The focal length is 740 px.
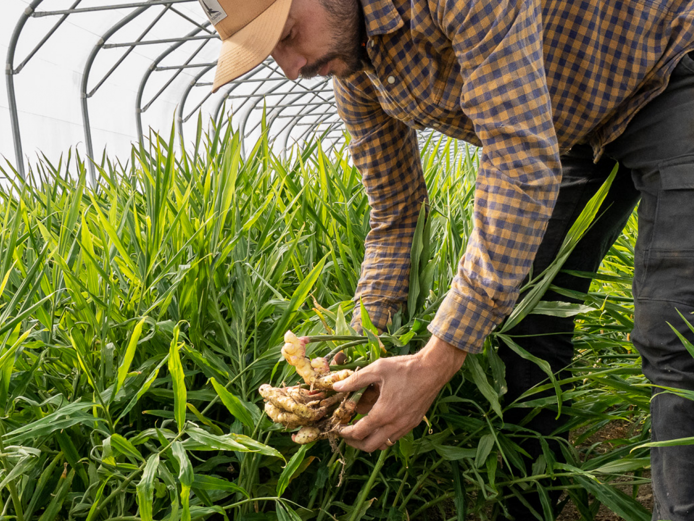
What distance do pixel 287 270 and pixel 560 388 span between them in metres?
0.43

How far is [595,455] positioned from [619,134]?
1.63 ft

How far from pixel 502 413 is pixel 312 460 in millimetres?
231

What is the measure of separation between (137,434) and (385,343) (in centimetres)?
30

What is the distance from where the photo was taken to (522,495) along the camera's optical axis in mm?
989

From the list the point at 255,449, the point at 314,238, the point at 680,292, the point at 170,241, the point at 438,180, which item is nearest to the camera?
the point at 255,449

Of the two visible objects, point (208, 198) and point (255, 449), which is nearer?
point (255, 449)

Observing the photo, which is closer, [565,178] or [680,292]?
[680,292]

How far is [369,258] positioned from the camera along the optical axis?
3.20ft

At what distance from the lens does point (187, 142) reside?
10.6 metres

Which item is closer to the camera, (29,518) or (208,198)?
(29,518)

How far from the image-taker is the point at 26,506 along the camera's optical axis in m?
0.74

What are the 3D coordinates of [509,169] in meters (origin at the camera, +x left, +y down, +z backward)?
(-0.16, -0.09, -0.73)

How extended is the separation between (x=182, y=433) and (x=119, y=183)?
1.03m

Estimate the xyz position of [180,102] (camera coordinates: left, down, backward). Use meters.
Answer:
(2.55, -2.41, -11.29)

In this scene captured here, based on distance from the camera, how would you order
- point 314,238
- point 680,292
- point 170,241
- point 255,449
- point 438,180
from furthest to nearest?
point 438,180, point 314,238, point 170,241, point 680,292, point 255,449

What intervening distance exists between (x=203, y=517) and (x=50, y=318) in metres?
0.27

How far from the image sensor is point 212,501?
2.55ft

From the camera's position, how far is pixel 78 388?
2.61 feet

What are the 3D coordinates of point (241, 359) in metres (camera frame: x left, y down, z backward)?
(0.12, 0.11, -0.84)

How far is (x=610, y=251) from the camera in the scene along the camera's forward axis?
117 centimetres

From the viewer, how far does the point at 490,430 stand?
86cm

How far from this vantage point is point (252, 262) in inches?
37.7
